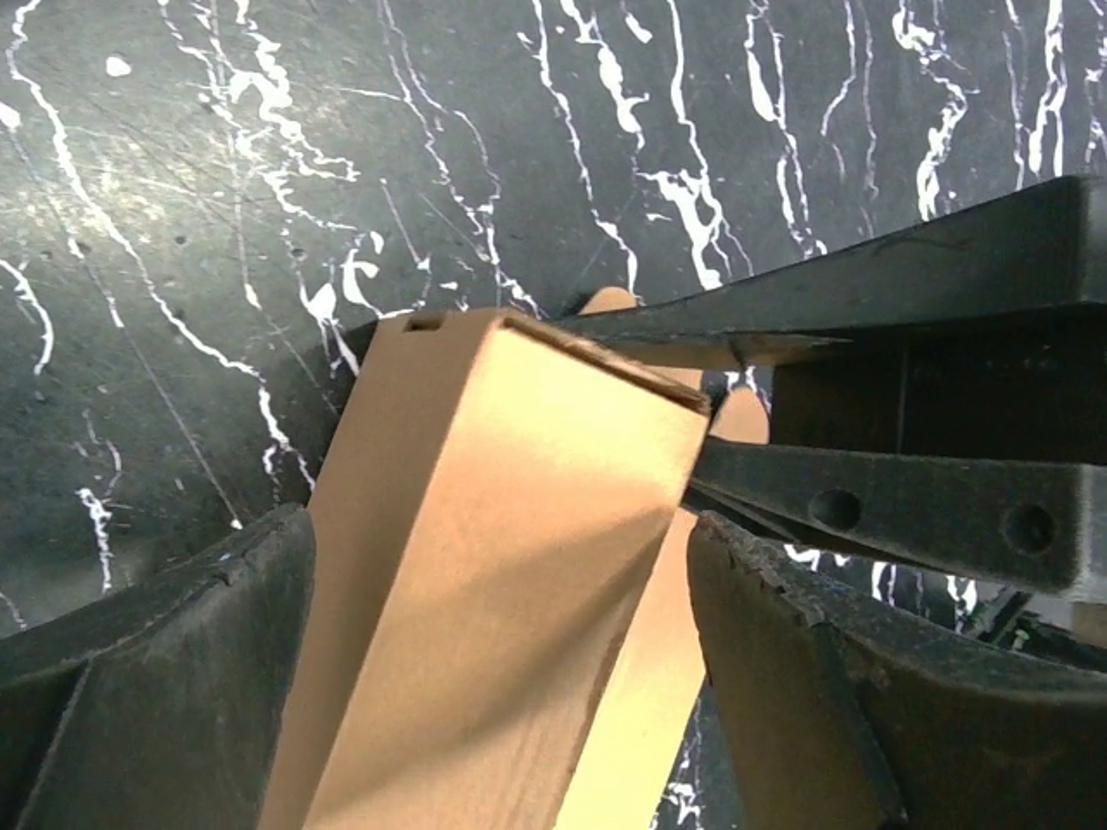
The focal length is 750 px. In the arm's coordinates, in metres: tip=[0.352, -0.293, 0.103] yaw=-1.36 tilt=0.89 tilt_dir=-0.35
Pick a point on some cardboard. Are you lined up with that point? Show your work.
Cardboard: at (514, 450)
Going straight down, the gripper lands at: (497, 511)
Offset right in the image ~ -0.001 m
Offset up in the image ~ 0.014 m
Image right, in the arm's axes = (cos(yaw), sin(yaw)) = (cos(-1.36), sin(-1.36)) = (0.209, -0.978)
Image up, in the arm's axes = (-sin(yaw), cos(yaw)) = (0.978, 0.209)
Move = offset right * image right + offset up * image up = -0.001 * (0.209, -0.978) + 0.014 * (0.978, 0.209) = (0.013, 0.004) m
New position = tip + move = (0.352, -0.293) + (0.013, 0.004) = (0.365, -0.289) m
Length of the move = sqrt(0.013**2 + 0.004**2) = 0.014 m
Lined up (within 0.02 m)? 0.014 < 0.02, so yes
